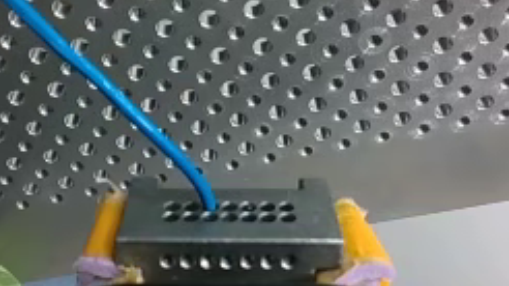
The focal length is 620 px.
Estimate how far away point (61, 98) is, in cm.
30.1
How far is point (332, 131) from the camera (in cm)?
31.9
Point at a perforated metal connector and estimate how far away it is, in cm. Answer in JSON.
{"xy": [265, 239], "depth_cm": 10.6}
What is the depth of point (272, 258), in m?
0.11
